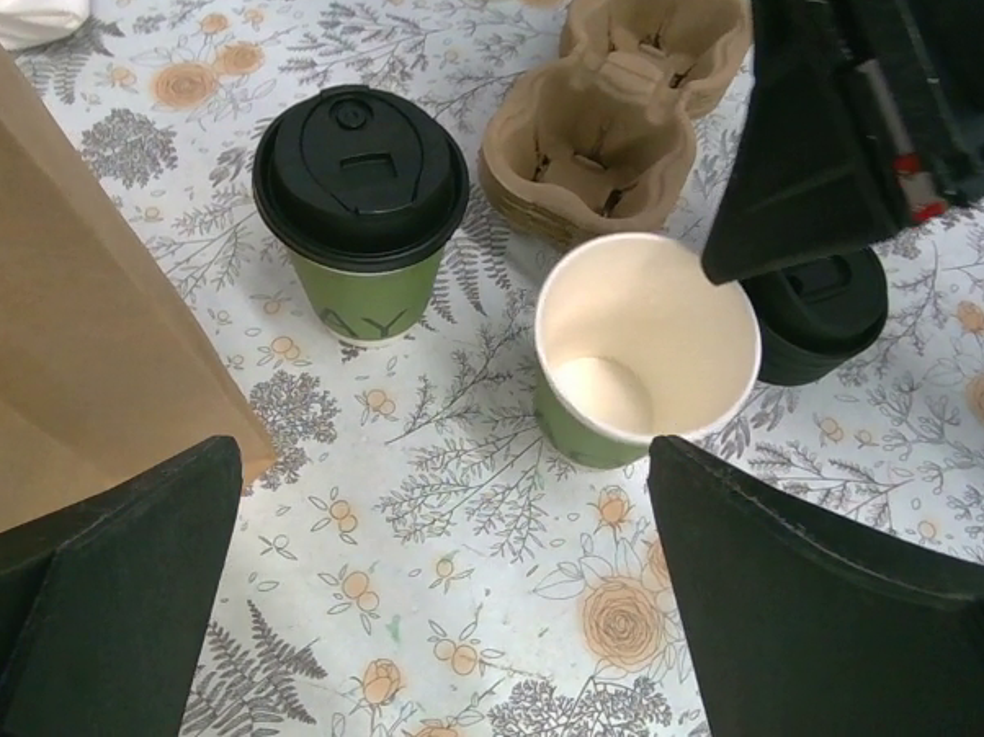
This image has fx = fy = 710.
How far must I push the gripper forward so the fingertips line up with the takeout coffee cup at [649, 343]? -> 13.0cm along the approach axis.
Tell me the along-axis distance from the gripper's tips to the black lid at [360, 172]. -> 15.6cm ahead.
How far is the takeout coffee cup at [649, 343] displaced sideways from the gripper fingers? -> Best guess: 9.1cm to the right.
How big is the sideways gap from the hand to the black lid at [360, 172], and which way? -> About 3.7cm to the left.
